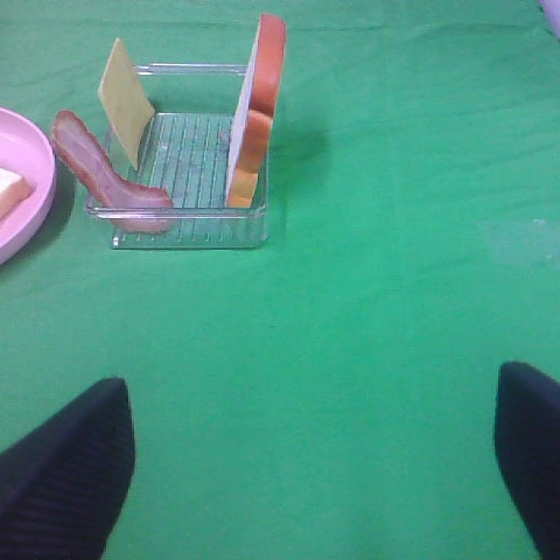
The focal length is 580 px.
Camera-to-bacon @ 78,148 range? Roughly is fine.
About 0.43 metres.

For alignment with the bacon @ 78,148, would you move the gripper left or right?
Left.

